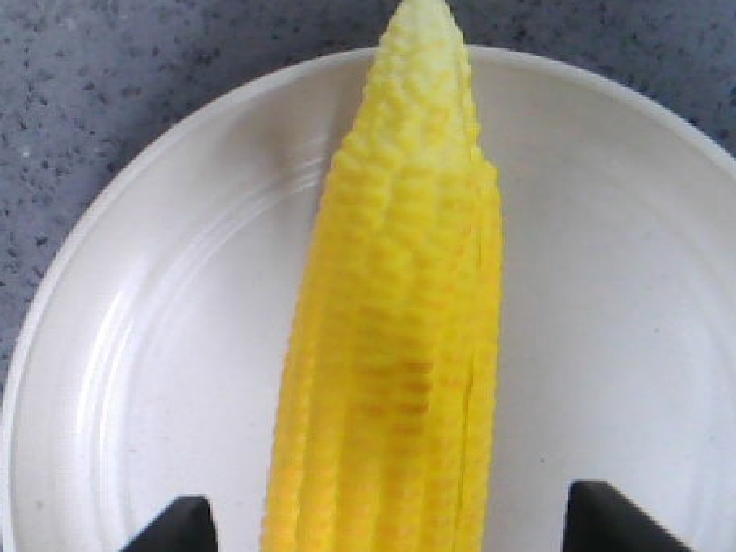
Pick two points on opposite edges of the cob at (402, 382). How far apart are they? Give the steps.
True size ≈ 4.0 cm
Opposite edges: (284, 370), (493, 392)
Size in pixels = √((493 - 284)² + (392 - 370)²) = 210 px
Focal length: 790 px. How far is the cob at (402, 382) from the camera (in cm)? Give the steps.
Distance from the camera = focal length · true size / size in pixels = 790 · 4.0 / 210 = 15.0 cm
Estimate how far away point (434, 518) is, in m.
0.143
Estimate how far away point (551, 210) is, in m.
0.182
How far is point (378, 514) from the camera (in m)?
0.141
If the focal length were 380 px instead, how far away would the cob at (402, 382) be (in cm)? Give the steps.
Distance from the camera = focal length · true size / size in pixels = 380 · 4.0 / 210 = 7.2 cm
